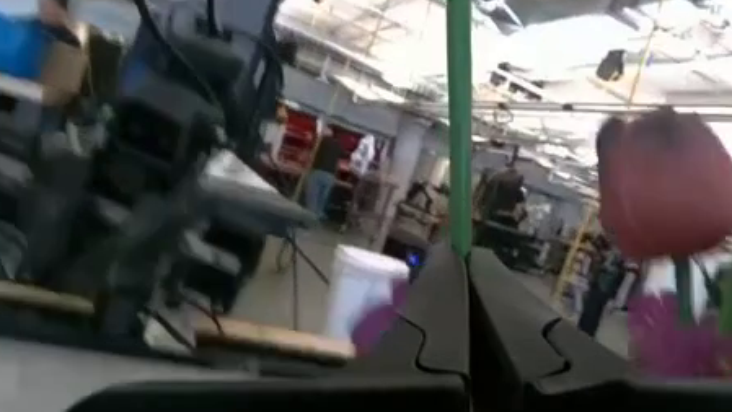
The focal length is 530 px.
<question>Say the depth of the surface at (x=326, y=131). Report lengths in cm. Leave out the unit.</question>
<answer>496.2</answer>
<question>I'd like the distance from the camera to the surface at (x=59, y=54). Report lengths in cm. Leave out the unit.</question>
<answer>241.3</answer>
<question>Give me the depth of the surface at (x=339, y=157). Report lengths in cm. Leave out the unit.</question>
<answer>499.5</answer>
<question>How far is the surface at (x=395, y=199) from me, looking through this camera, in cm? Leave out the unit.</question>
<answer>507.0</answer>
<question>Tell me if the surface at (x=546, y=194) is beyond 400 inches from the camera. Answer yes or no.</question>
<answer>No</answer>
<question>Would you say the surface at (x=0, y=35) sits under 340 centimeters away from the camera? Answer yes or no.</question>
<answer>Yes</answer>
